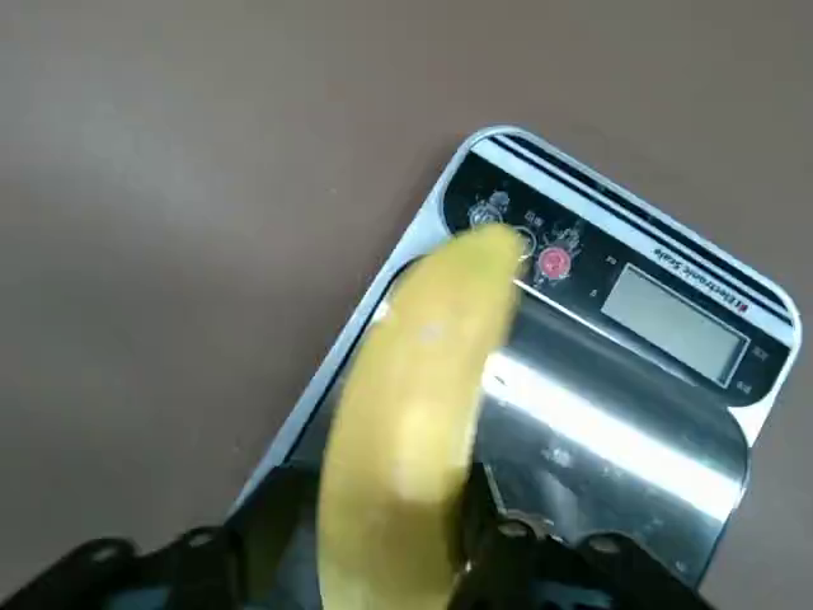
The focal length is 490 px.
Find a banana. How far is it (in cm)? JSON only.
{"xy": [419, 395], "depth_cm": 13.4}
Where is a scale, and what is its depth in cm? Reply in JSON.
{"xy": [662, 318], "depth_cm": 17.6}
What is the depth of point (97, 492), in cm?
18.3
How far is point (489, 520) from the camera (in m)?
0.113
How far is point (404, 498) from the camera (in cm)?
13.0
